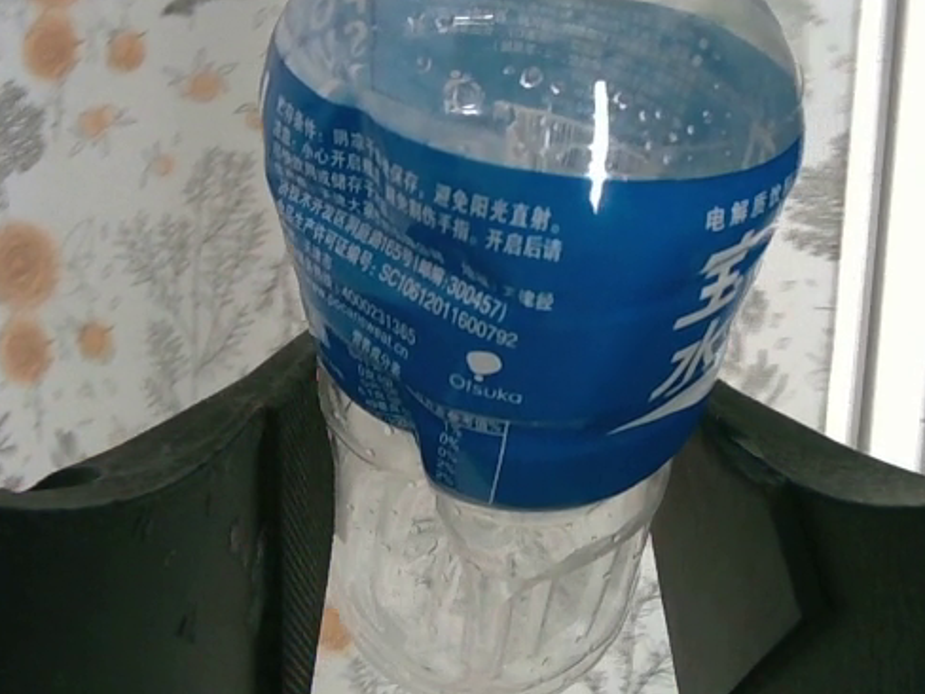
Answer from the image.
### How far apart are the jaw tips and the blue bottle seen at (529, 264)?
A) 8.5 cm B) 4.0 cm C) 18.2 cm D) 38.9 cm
A)

